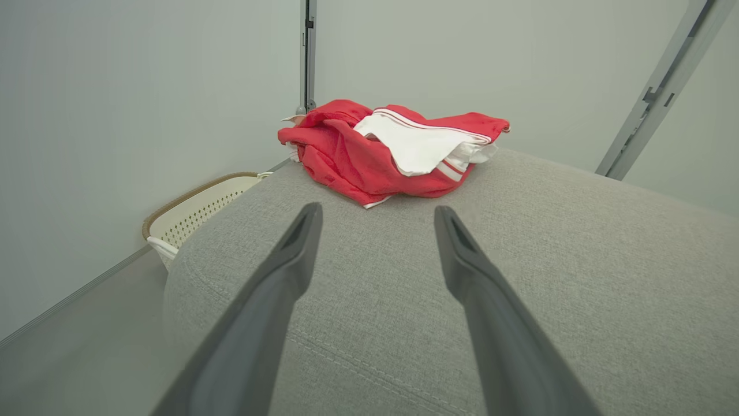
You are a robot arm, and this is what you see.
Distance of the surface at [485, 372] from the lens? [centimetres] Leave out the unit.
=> 6.6
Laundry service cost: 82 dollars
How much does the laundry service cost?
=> 82 dollars
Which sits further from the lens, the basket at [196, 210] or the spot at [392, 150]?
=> basket
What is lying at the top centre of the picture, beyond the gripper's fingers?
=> A crumpled pile of red and white fabric
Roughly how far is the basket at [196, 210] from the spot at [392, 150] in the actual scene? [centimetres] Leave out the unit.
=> 57.8
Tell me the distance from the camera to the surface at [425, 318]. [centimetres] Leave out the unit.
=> 22.6
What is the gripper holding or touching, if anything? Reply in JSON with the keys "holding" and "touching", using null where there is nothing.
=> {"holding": null, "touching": null}
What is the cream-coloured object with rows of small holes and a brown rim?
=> A basket
